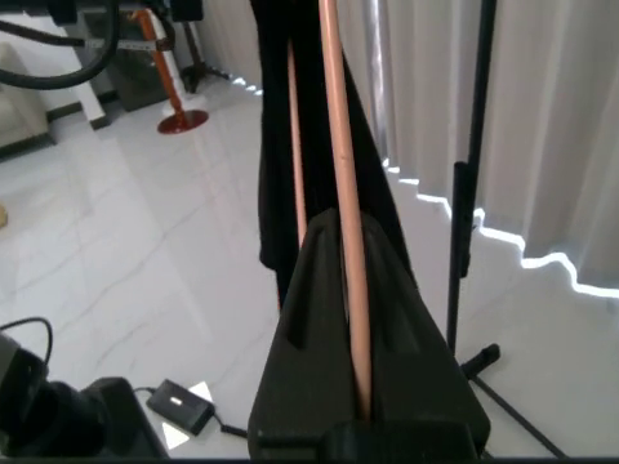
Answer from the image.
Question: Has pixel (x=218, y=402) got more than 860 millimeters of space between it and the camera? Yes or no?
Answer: yes

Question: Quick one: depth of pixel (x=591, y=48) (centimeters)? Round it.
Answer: approximately 101 centimeters

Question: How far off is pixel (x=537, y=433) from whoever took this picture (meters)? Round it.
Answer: approximately 1.05 meters

